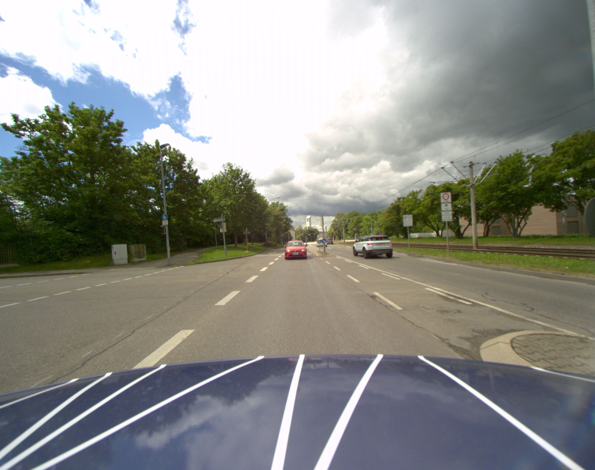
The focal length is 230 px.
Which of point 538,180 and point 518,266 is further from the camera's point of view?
point 538,180

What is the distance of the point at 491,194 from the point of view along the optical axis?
22.9m

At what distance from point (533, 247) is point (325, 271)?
59.5 feet

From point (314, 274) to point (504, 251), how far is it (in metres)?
16.5

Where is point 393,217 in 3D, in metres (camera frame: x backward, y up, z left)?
(-43.83, 3.21, -18.34)

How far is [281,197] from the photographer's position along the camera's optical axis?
1786 inches

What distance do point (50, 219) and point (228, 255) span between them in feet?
48.4

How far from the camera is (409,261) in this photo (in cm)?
1398

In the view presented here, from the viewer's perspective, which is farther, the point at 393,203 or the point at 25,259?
the point at 393,203

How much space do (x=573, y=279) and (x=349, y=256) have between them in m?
13.1

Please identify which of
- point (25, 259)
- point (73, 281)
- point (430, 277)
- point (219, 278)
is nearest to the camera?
point (430, 277)

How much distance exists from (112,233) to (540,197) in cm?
3827

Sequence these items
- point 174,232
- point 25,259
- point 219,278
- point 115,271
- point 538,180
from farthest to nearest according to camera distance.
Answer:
1. point 174,232
2. point 538,180
3. point 25,259
4. point 115,271
5. point 219,278

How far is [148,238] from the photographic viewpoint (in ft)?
76.1

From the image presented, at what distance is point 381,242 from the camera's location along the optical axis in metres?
14.3

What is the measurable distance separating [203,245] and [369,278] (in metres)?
30.8

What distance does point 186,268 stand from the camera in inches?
612

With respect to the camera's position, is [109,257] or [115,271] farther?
[109,257]

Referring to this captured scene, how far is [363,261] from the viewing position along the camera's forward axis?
1500 cm

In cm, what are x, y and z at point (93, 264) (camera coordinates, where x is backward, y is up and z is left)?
(-1661, -211, 1445)

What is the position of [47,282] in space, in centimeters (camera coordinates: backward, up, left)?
(-1138, -232, 1205)

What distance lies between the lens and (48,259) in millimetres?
16115

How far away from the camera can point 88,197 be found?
1785cm
